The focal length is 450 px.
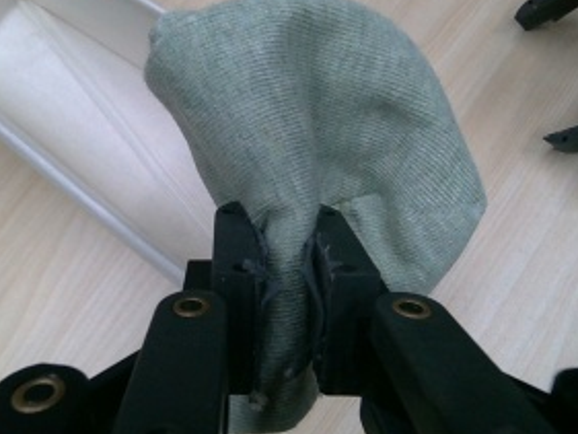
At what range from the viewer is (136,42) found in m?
0.304

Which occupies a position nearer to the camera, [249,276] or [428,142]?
[249,276]

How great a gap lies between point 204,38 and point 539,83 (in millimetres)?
314

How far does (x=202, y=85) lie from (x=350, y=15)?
0.112ft

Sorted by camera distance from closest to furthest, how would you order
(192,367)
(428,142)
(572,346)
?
(192,367)
(428,142)
(572,346)

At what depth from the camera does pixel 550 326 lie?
28.3cm

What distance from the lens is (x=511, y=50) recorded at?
1.112 feet

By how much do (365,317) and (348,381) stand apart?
0.013 meters

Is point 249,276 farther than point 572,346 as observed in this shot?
No

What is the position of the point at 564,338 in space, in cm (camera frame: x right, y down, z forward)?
(16.0, 7.1, 28.1)

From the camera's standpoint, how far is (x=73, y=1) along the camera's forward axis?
0.313m

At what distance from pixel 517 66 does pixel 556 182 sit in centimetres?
8.9

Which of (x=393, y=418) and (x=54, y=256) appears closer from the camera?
(x=393, y=418)

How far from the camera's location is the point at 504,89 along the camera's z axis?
1.082 feet

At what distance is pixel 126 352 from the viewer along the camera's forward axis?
28.1 cm

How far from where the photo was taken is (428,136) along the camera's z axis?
4.19 inches

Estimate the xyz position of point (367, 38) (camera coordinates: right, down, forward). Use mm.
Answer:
(16, -37, 96)

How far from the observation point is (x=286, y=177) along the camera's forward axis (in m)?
0.094

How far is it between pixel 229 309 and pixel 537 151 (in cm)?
29.9

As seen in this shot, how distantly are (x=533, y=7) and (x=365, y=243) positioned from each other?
29.3cm

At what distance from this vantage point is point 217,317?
7.1 centimetres

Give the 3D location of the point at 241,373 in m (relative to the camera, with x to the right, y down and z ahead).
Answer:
(-0.009, 0.029, 0.082)

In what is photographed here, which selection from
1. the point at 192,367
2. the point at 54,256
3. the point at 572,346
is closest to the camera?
the point at 192,367
